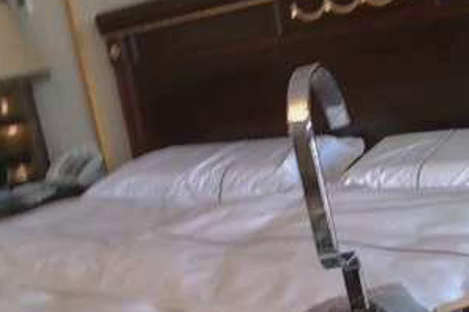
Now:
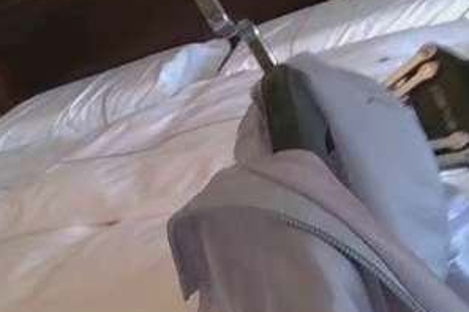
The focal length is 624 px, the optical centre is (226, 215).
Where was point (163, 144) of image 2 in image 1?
[253, 245]
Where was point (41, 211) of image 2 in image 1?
[120, 278]
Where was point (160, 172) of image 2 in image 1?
[238, 276]
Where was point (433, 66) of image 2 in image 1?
out of view
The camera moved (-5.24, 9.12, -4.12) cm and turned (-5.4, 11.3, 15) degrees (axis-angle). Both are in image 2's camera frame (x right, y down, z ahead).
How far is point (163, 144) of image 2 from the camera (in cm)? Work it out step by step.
In image 1: (253, 245)
Lens distortion: small
Without the rotation = (253, 245) rotated by (5.4, -11.3, -15) degrees = (130, 195)
Shift in y = 195 - 144 = 51 px
Pixels from centre = 195 - 215 = -20 px
Depth = (focal length * move down - pixels from centre * move ahead) / shift = (624 * 9.12 - (-20) * (-4.12)) / 51 = (5690.88 - 82.4) / 51 = 5608.48 / 51 = 110.0 cm
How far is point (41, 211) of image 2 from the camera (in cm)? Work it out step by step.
In image 1: (120, 278)
Lens distortion: small
Without the rotation = (120, 278) rotated by (5.4, -11.3, -15) degrees = (3, 264)
Shift in y = 264 - 211 = 53 px
Pixels from centre = 264 - 215 = 49 px
Depth = (focal length * move down - pixels from centre * move ahead) / shift = (624 * 9.12 - 49 * (-4.12)) / 53 = (5690.88 - (-201.88)) / 53 = 5892.76 / 53 = 111.2 cm
